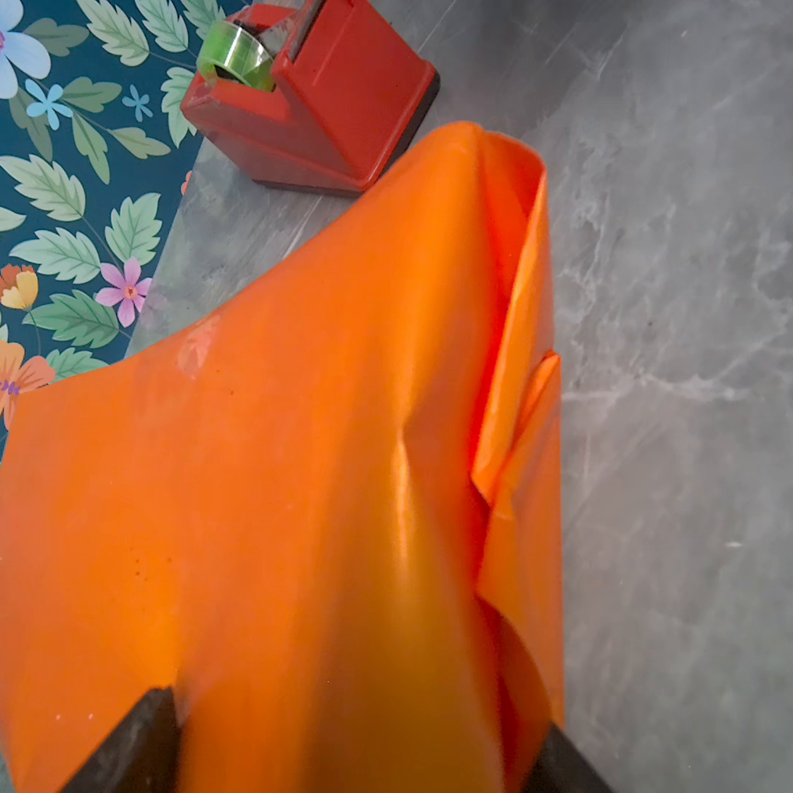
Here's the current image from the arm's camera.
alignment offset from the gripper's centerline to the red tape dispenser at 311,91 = 1 centimetre left, 12 centimetres up.
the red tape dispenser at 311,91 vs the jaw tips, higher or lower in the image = Higher.
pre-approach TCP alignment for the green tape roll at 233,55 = 5 centimetres left, 14 centimetres up.
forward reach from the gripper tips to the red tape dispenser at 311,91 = 19 centimetres.
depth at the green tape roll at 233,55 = 25 centimetres.
